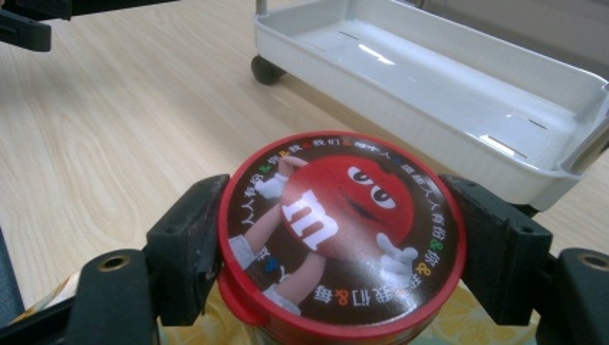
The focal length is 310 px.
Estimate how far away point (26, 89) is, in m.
0.327
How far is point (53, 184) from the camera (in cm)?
24.8
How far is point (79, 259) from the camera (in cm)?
20.8
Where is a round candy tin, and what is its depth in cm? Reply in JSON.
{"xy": [343, 233], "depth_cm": 7.9}
